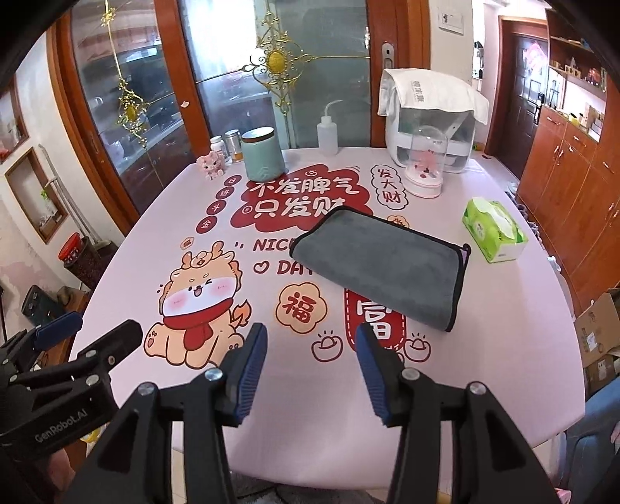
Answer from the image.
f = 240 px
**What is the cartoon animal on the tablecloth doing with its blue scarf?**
The scarf is red, and it's wearing it.

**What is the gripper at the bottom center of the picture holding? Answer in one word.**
Nothing

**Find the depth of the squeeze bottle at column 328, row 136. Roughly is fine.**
approx. 0.65 m

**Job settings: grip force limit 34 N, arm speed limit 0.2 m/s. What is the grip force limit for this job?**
34 N

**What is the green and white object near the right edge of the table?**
It is a pack of tissues.

